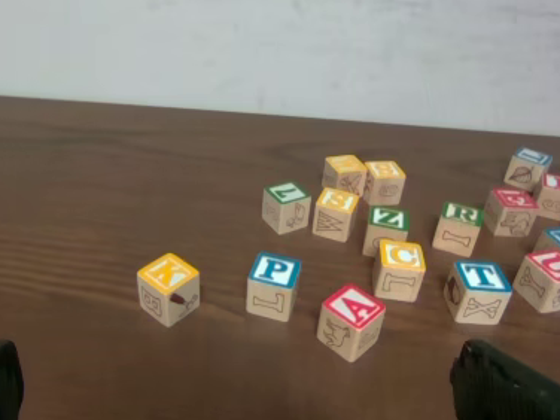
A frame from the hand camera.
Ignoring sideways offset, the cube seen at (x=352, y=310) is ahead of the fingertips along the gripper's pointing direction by 16.3 centimeters.
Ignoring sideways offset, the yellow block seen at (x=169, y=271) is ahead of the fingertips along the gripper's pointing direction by 19.2 centimeters.
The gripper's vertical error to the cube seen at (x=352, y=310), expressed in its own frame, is 11.9 centimeters down.
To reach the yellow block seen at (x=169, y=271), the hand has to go left.
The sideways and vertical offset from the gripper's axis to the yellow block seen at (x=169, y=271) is 4.2 centimeters to the left and 11.1 centimeters down.
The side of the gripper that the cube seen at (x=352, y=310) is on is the right.
